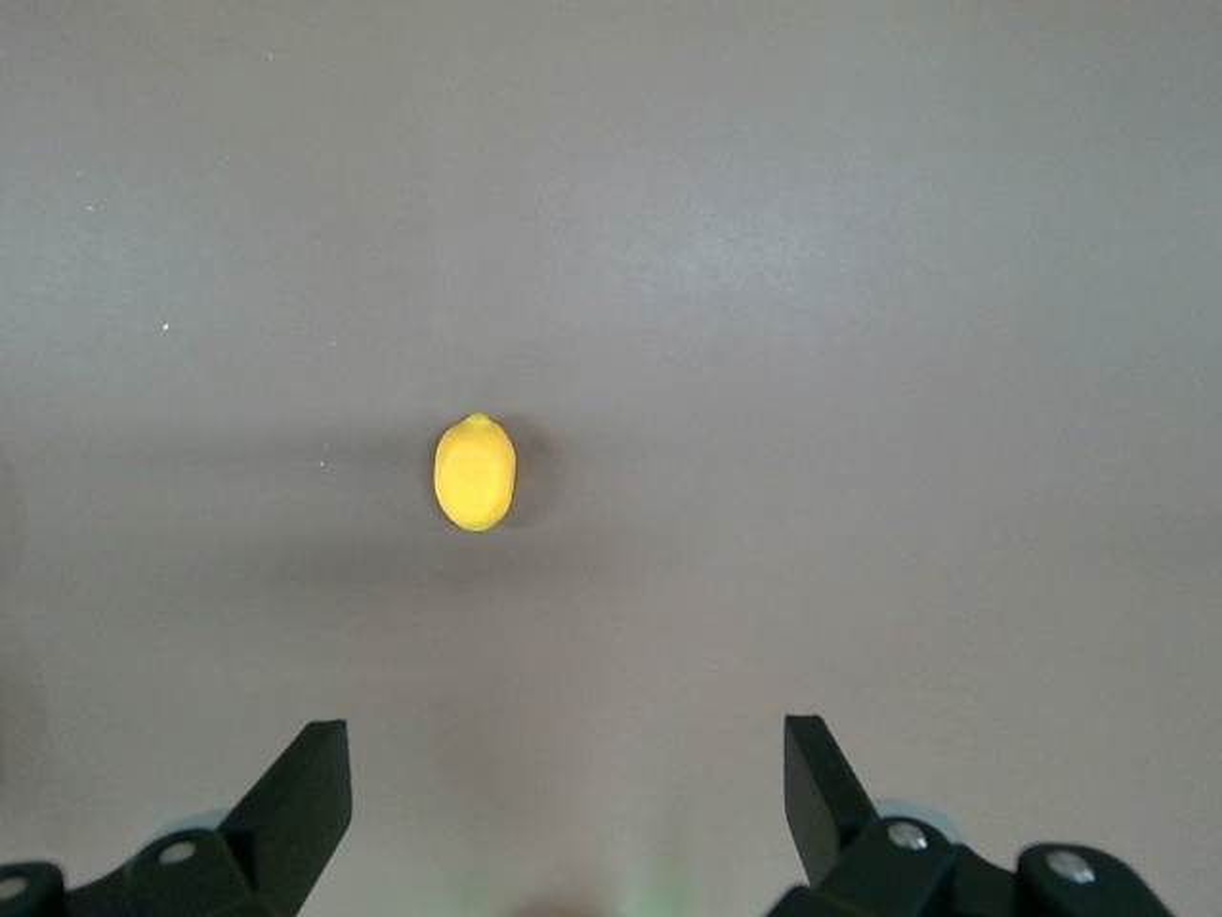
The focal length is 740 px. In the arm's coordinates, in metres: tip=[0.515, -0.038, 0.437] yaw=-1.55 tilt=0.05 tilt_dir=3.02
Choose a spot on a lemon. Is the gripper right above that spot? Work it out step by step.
Lemon: pixel (478, 459)
Where the gripper would land: (601, 444)
Error right in the picture ≈ -0.092 m
Error up in the picture ≈ -0.003 m
Picture right, in the arm's axes = (cos(yaw), sin(yaw)) = (cos(-1.55), sin(-1.55)) = (0.021, -1.000)
Picture up, in the arm's axes = (-sin(yaw), cos(yaw)) = (1.000, 0.021)
Move = error right × picture right + error up × picture up = -0.092 × (0.021, -1.000) + (-0.003) × (1.000, 0.021) = (-0.005, 0.092) m
New position = tip + move = (0.515, -0.038) + (-0.005, 0.092) = (0.510, 0.054) m
Length of the move = √((-0.005)² + 0.092²) = 0.092 m
Lined up (within 0.02 m)? 0.092 ≥ 0.02, so no
